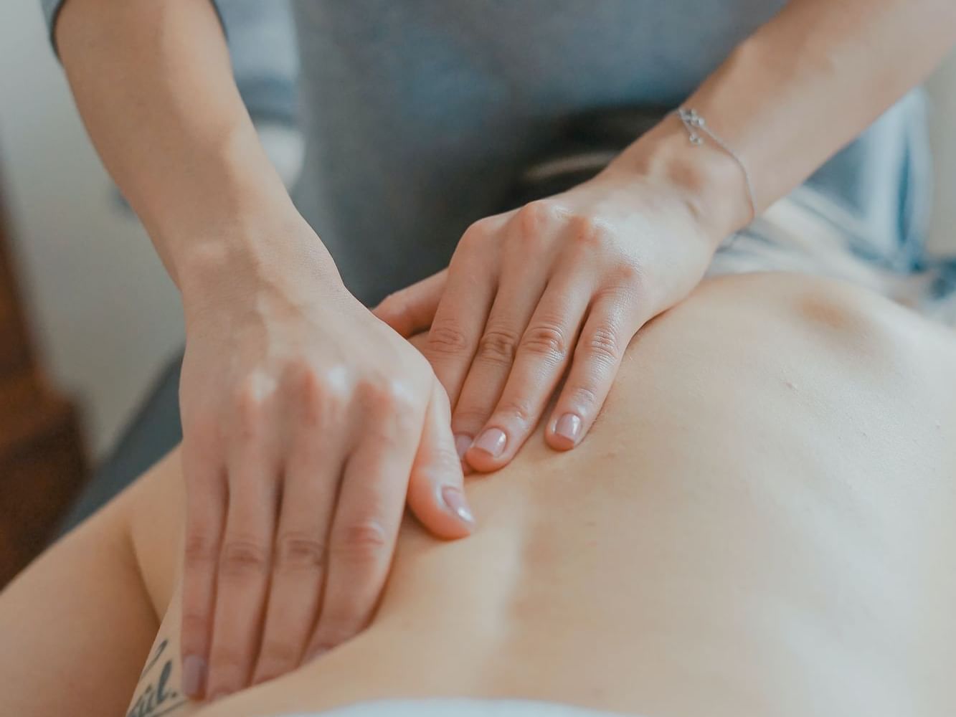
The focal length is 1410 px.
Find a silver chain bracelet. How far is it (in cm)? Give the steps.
Location: (697, 140)
Endpoints: (682, 107), (756, 217)
Apparent size = √((756 - 682)² + (217 - 107)²) = 133 px
Actual size ≈ 5.2 cm
Distance = focal length × actual size / apparent size = 1410 × 5.2 / 133 = 55.1 cm
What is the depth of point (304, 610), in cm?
38.2
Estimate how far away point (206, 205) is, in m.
0.470
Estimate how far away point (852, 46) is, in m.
0.566
